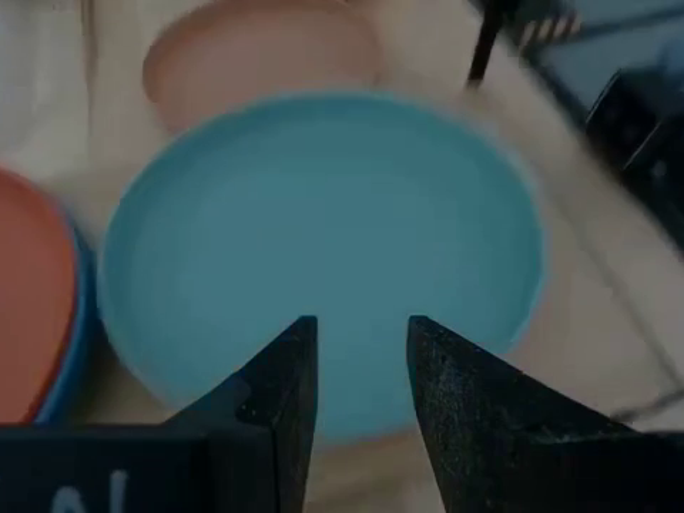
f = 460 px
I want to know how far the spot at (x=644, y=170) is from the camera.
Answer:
11.6 inches.
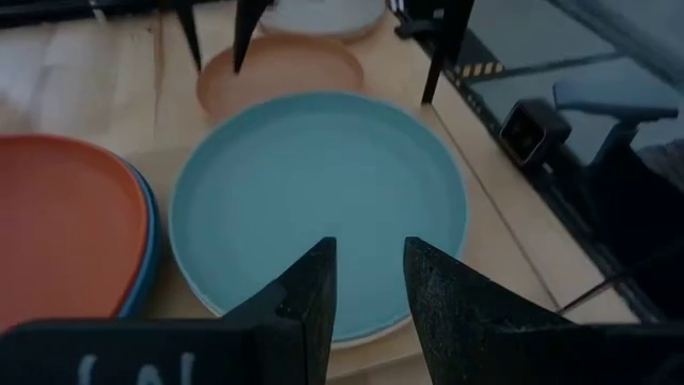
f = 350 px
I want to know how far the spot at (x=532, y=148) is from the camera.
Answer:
12.4 inches.
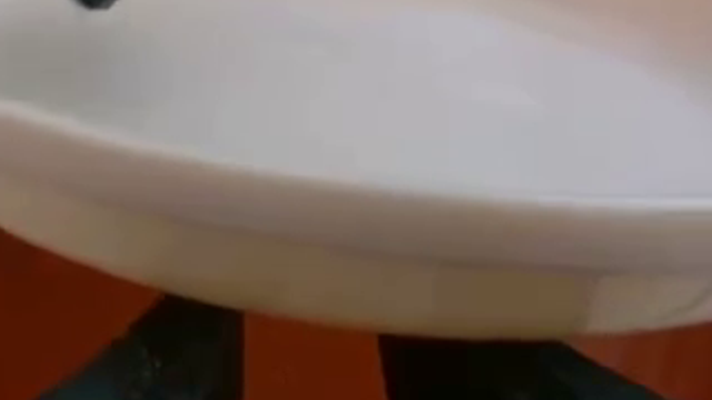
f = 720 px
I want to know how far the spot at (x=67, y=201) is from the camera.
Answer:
2.4 inches.
